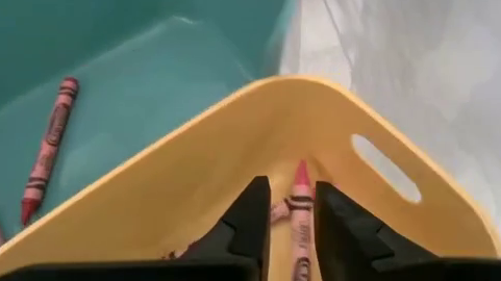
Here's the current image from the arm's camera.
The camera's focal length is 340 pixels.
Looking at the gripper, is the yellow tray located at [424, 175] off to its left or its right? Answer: In the photo, the yellow tray located at [424, 175] is found to the right of the gripper.
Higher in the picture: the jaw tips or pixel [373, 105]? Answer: In the picture, pixel [373, 105] appears higher than the jaw tips.
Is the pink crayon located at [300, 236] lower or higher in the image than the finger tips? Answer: In the image, the pink crayon located at [300, 236] appears lower than the finger tips.
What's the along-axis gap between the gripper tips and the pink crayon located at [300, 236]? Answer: In the gripper's forward direction, the gap from the tips to the pink crayon located at [300, 236] measures 28 mm.
